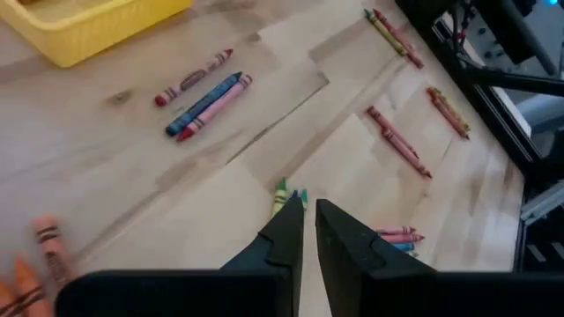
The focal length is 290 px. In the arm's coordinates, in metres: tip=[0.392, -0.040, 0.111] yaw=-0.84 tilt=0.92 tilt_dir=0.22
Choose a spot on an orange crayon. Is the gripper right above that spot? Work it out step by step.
Orange crayon: pixel (32, 295)
Where the gripper would land: (209, 245)
Error right in the image ≈ -0.089 m
Error up in the image ≈ -0.032 m
Image right, in the arm's axes = (cos(yaw), sin(yaw)) = (cos(-0.84), sin(-0.84)) = (0.667, -0.745)
Image up, in the arm's axes = (-sin(yaw), cos(yaw)) = (0.745, 0.667)
Move = error right · image right + error up · image up = -0.089 · (0.667, -0.745) + (-0.032) · (0.745, 0.667) = (-0.083, 0.045) m
Goal = tip + move = (0.392, -0.040) + (-0.083, 0.045) = (0.309, 0.005) m
Length of the move = √((-0.083)² + 0.045²) = 0.094 m
Lined up (within 0.02 m)? 0.094 ≥ 0.02, so no
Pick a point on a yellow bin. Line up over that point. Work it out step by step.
Yellow bin: pixel (71, 27)
Where the gripper would land: (209, 245)
Error right in the image ≈ -0.104 m
Error up in the image ≈ 0.098 m
Image right, in the arm's axes = (cos(yaw), sin(yaw)) = (cos(-0.84), sin(-0.84)) = (0.667, -0.745)
Image up, in the arm's axes = (-sin(yaw), cos(yaw)) = (0.745, 0.667)
Move = error right · image right + error up · image up = -0.104 · (0.667, -0.745) + 0.098 · (0.745, 0.667) = (0.004, 0.143) m
Goal = tip + move = (0.392, -0.040) + (0.004, 0.143) = (0.396, 0.103) m
Length of the move = √(0.004² + 0.143²) = 0.143 m
Lined up to begin with (within 0.02 m)? 0.143 ≥ 0.02, so no
